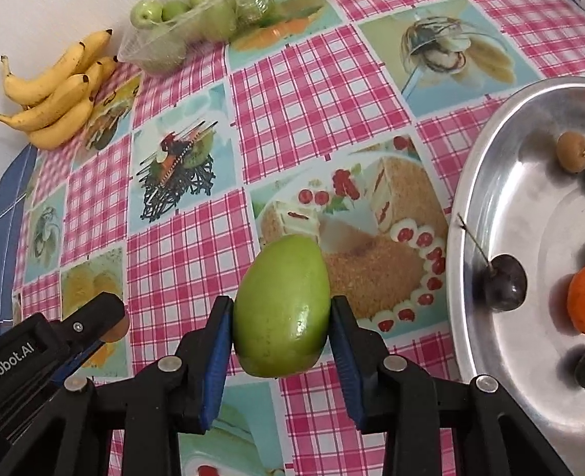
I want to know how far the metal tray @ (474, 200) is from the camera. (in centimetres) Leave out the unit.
13.3
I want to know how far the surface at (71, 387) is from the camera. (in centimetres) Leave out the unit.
6.1
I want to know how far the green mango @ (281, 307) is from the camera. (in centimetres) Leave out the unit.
10.5
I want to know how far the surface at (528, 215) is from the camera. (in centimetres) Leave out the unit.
14.3
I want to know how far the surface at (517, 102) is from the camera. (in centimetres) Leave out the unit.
13.0
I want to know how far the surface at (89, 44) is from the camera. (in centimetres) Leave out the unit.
31.6
